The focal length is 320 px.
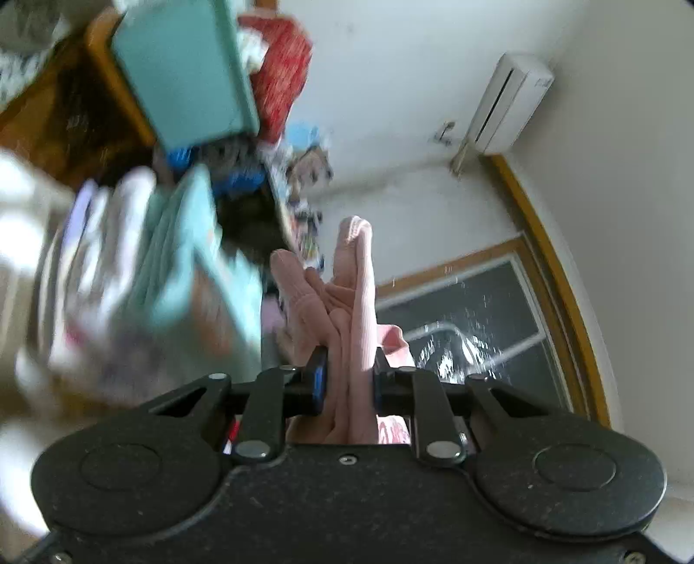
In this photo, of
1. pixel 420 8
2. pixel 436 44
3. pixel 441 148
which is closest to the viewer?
pixel 420 8

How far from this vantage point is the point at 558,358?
204.3 cm

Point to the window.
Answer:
(485, 329)

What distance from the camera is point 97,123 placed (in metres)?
0.709

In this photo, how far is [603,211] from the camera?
1.561m

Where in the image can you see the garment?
(351, 299)

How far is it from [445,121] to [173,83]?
5.739 ft

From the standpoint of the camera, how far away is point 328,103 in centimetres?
147.2

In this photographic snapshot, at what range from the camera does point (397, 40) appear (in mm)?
1184

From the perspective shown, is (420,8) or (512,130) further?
(512,130)

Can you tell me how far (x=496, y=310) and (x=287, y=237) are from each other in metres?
1.639

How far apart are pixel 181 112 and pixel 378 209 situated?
5.663 feet

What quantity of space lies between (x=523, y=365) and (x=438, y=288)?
857 mm

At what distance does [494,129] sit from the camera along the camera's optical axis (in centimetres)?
182.0

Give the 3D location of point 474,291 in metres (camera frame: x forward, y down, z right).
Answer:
(2.179, 0.088, 0.886)

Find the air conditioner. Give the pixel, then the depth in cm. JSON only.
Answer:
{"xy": [512, 103], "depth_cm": 155.1}

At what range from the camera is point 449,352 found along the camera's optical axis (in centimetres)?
203.5

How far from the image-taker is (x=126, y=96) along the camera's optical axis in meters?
0.582

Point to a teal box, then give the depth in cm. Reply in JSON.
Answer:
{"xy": [187, 70], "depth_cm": 59.6}

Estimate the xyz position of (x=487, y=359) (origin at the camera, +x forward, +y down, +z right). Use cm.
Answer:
(203.2, 54.6, 94.6)

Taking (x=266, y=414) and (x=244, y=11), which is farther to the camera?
(x=244, y=11)
